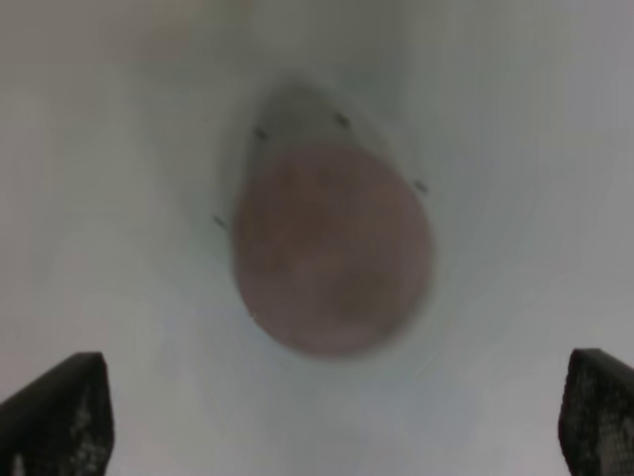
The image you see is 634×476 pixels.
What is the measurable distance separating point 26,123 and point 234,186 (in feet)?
0.229

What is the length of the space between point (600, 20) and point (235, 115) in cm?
12.1

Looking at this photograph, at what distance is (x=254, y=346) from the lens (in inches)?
8.08

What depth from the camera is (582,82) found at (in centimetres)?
19.7

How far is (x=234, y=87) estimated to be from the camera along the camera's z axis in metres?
0.197

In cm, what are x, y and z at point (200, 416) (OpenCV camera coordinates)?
(-4.1, 6.1, 20.8)

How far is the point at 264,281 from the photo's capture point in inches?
7.93

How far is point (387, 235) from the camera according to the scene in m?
0.200

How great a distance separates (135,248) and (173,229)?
0.57 inches

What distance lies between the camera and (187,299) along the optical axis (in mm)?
204

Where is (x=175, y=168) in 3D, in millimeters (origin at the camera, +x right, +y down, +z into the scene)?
(-47, -23, 199)

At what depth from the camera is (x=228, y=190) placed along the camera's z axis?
0.201 metres

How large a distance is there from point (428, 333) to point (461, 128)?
0.227 ft

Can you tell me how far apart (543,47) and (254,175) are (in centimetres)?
10.2

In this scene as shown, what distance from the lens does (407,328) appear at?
0.672ft

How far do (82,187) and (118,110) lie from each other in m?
0.028

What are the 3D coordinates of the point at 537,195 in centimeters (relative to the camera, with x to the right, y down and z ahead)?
(7.2, -1.4, 20.0)

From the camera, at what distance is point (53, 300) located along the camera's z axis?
20.4cm
